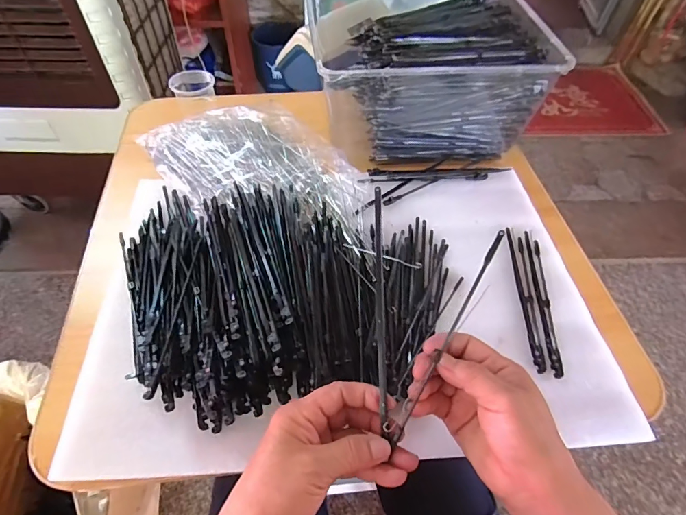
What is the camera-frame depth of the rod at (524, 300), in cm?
43.7
